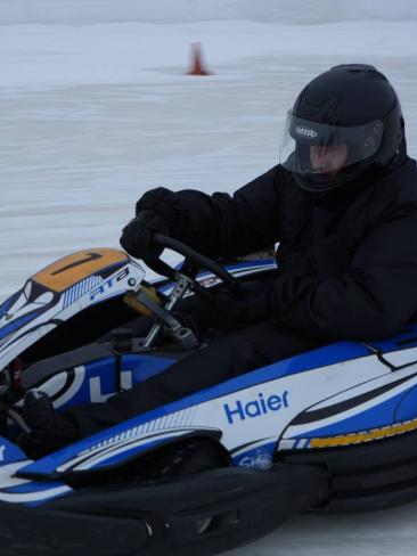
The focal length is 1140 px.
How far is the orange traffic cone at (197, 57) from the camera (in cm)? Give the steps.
Opposite edges: (198, 42), (198, 76)
Real size ≈ 34.6 cm
Size in pixels = 76 − 42 = 34 px
Distance from the camera = focal length × real size / size in pixels = 1140 × 34.6 / 34 = 1160.1 cm
